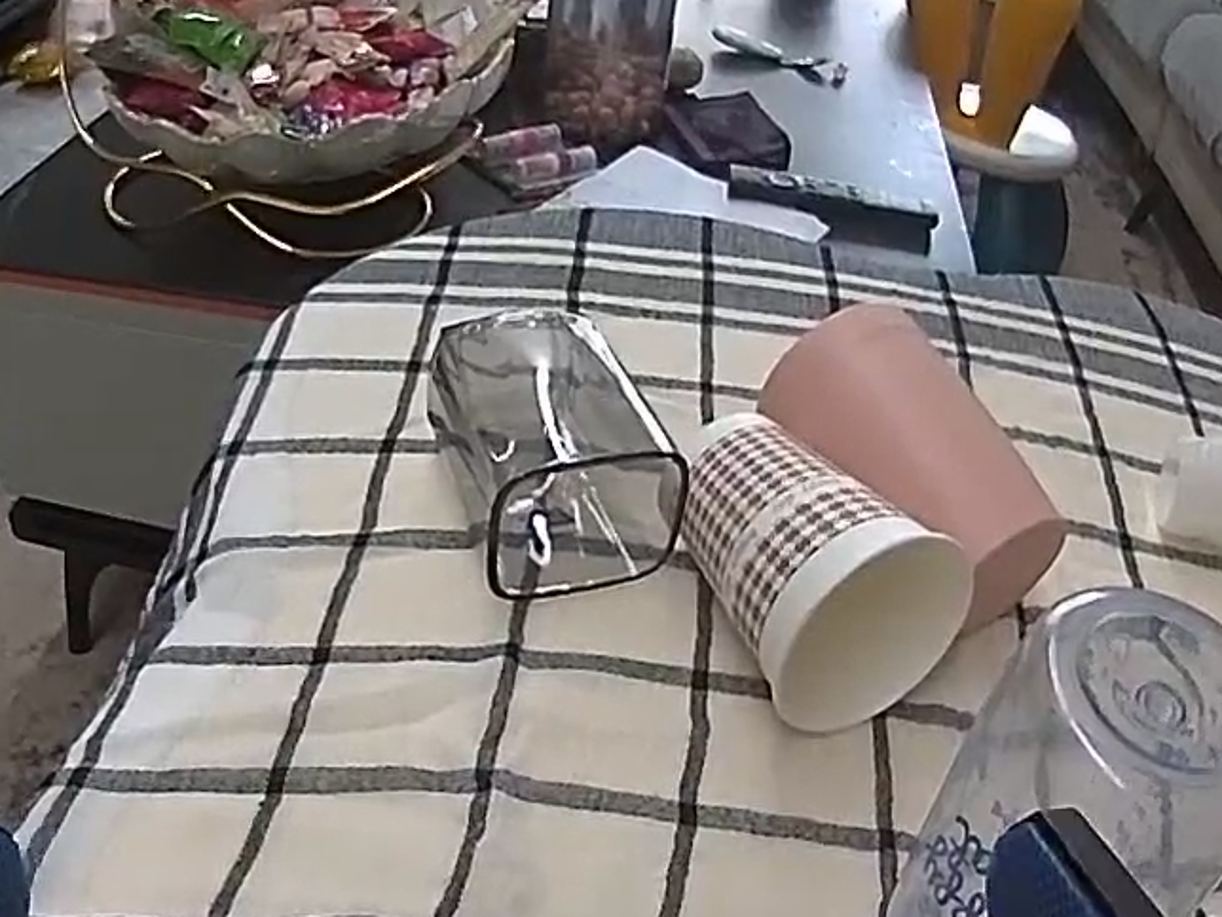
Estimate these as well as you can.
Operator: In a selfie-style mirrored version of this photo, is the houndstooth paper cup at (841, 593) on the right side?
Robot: no
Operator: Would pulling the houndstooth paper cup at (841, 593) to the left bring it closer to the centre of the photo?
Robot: yes
